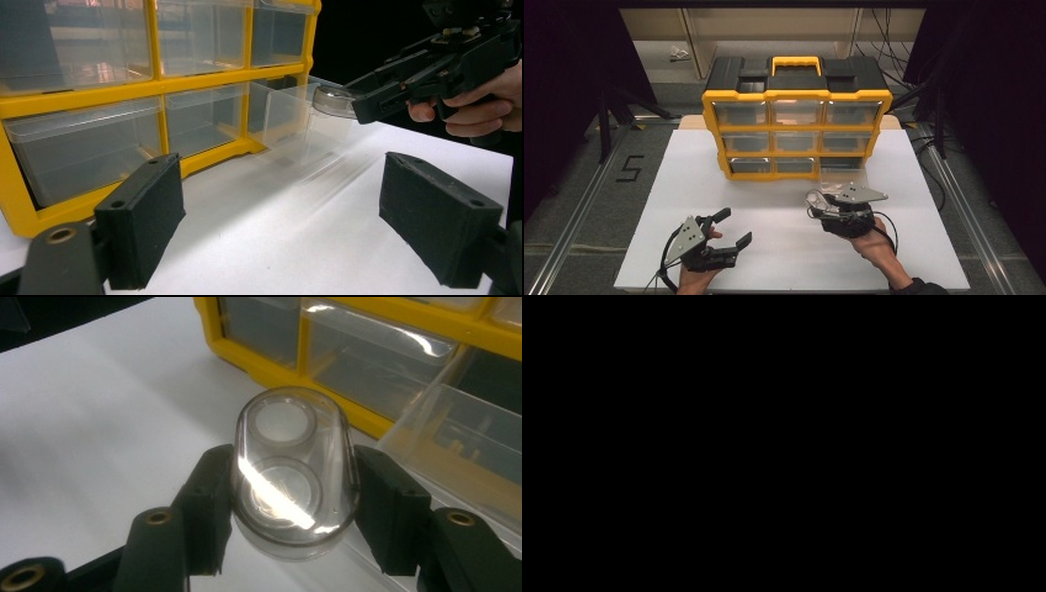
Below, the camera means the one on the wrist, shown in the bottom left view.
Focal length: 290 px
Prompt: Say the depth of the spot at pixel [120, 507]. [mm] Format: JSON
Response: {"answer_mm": 228}

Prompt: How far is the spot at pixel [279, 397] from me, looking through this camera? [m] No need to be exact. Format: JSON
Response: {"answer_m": 0.09}

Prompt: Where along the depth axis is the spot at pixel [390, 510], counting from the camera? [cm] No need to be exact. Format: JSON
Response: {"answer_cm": 7}

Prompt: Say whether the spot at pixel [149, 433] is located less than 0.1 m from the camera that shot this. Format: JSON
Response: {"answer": false}

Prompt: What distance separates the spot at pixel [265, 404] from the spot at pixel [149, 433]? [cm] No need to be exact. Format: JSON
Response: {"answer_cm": 22}

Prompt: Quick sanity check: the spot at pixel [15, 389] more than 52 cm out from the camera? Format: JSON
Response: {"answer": false}

